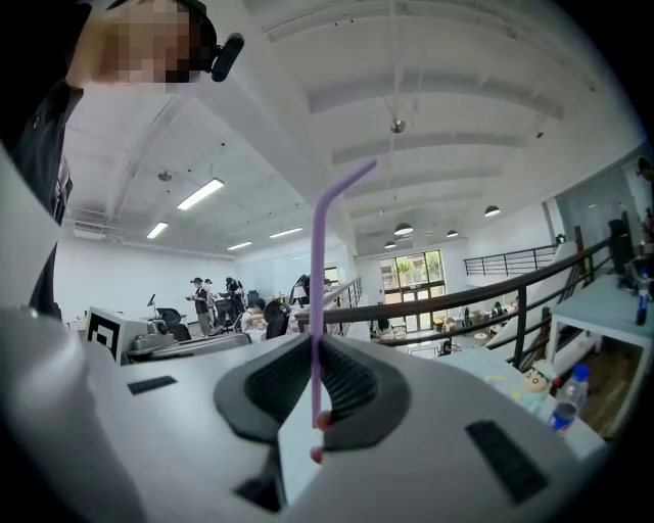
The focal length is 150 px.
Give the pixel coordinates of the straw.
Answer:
(317, 297)

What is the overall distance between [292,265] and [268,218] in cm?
187.9

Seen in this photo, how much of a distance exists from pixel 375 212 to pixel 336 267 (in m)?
2.386

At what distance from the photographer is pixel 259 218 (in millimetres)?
5017

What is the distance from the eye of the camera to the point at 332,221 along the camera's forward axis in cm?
270.7

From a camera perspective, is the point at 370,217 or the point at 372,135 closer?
the point at 372,135

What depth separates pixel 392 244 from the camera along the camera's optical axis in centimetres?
574.3

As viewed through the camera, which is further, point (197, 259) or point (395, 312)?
point (197, 259)

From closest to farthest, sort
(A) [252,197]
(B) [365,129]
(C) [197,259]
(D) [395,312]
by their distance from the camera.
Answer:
1. (D) [395,312]
2. (B) [365,129]
3. (A) [252,197]
4. (C) [197,259]

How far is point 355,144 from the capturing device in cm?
253.8

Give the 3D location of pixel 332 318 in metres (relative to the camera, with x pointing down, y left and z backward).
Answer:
(0.355, -0.070, -0.894)

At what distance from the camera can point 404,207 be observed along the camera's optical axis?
4.870 meters

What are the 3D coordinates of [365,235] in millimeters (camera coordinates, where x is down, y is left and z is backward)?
(-1018, -1865, -6297)

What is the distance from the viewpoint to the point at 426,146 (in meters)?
2.393

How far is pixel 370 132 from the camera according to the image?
2236 mm

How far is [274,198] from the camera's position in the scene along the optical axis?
4074mm

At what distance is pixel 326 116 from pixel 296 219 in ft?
11.887

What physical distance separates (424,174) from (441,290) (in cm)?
465.4
